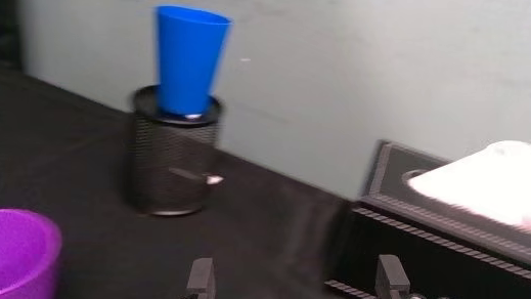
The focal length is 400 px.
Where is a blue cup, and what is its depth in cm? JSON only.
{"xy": [190, 34], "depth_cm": 31.0}
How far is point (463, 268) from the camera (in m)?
0.278
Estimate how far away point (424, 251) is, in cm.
28.4
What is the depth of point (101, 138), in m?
0.470
